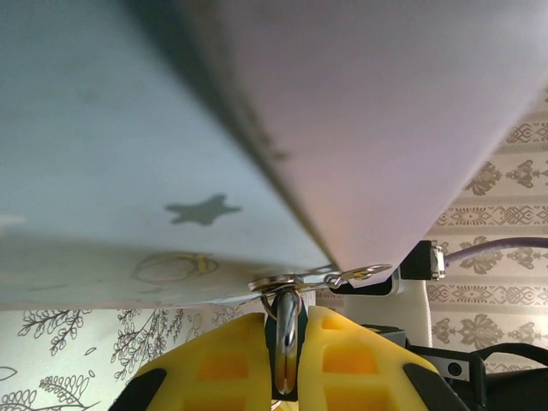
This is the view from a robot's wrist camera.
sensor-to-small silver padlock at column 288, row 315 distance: 77 mm
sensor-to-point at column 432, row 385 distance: 57 mm
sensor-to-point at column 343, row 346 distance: 72 mm
